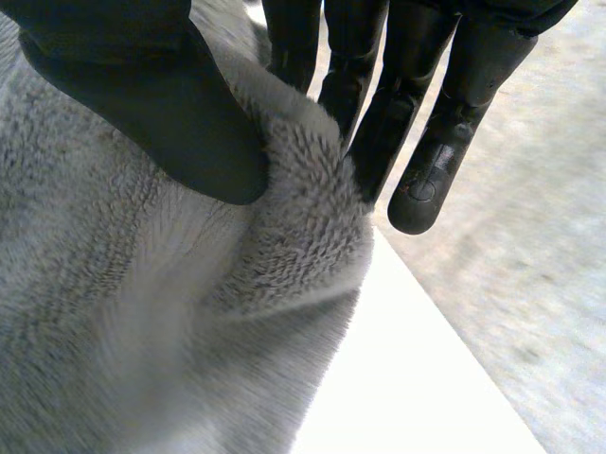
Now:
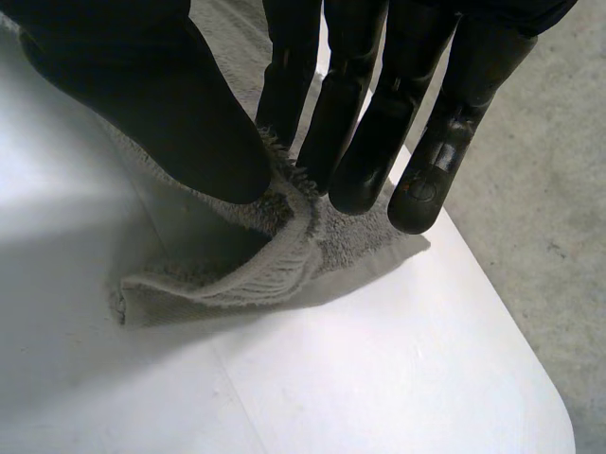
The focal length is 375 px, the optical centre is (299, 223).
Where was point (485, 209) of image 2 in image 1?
[572, 427]
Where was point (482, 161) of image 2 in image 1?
[556, 370]
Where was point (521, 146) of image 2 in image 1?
[599, 358]
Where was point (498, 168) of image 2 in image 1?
[578, 380]
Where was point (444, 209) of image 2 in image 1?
[521, 422]
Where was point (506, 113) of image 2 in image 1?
[573, 322]
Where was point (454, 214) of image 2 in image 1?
[534, 429]
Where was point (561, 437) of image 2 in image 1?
out of view
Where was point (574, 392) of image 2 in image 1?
out of view
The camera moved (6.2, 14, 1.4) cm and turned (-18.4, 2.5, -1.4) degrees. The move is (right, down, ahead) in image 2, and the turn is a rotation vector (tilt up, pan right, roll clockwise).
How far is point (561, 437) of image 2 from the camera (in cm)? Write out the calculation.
Match in image 1: out of view, so can't triangulate
Estimated depth ≈ 48.8 cm
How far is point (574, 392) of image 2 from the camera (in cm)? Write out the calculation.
Match in image 1: out of view, so can't triangulate
Estimated depth ≈ 57.3 cm
